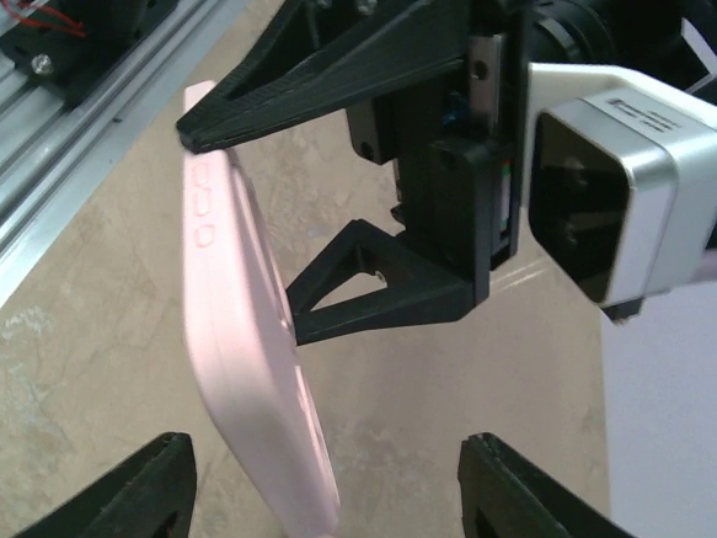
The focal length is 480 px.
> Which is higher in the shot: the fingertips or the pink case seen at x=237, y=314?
The pink case seen at x=237, y=314
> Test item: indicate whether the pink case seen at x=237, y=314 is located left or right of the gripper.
Left
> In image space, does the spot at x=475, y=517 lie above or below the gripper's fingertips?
Below
